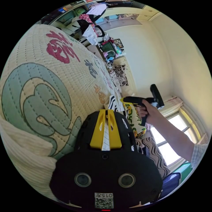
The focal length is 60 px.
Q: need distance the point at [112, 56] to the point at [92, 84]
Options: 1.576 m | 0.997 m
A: 1.576 m
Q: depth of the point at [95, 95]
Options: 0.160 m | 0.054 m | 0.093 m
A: 0.160 m
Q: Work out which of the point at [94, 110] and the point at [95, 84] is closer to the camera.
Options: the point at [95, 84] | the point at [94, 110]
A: the point at [94, 110]
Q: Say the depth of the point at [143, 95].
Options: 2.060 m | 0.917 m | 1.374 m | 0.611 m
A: 2.060 m
